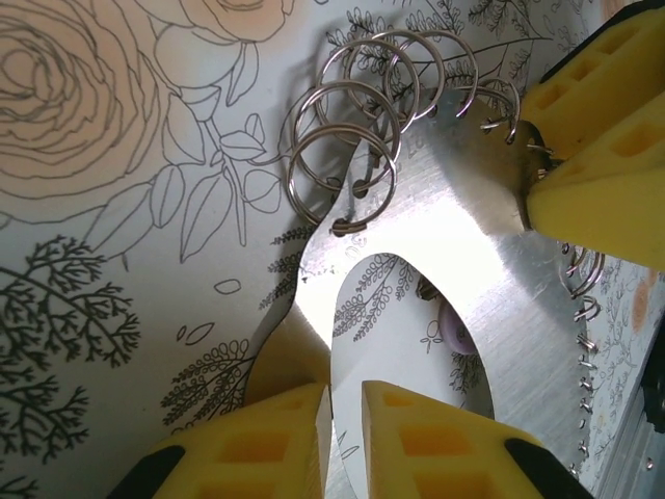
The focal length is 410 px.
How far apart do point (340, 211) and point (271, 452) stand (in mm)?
52

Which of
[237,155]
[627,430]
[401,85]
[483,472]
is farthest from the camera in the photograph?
[627,430]

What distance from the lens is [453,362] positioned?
13.6 centimetres

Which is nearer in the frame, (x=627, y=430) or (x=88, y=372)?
(x=88, y=372)

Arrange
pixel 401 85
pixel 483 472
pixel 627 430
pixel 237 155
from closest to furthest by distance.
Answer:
pixel 483 472 → pixel 237 155 → pixel 401 85 → pixel 627 430

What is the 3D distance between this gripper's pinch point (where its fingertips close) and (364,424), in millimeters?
10

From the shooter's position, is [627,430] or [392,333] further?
[627,430]

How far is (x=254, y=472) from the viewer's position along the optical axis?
0.059 meters

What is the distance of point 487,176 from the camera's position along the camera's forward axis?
122mm

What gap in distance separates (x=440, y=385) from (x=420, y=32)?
0.349ft

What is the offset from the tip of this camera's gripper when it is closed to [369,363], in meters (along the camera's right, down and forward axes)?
(0.007, -0.004, 0.015)

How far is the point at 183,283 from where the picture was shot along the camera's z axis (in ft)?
0.243

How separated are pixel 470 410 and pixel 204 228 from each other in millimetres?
117

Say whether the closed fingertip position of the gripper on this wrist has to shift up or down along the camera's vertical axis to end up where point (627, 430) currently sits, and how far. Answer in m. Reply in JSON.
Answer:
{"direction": "down", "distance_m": 0.099}

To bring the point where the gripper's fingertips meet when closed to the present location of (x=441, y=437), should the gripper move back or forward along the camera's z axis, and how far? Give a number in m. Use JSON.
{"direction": "back", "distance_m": 0.022}

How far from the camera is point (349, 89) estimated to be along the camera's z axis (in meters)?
0.095

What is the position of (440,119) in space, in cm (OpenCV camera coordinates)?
(2.9, -3.7, 11.3)

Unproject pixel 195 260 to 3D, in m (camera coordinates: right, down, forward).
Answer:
(-0.026, 0.002, 0.075)

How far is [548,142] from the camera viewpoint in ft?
0.441

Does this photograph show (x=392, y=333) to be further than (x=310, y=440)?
Yes

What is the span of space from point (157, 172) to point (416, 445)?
0.066 metres

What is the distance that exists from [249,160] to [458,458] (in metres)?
0.064

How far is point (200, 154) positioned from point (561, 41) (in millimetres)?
171

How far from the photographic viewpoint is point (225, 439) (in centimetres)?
6.9

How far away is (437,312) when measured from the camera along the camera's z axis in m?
0.128

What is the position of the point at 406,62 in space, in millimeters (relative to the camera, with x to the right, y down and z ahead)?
(18, -49, 105)

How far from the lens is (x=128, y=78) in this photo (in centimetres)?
6.6
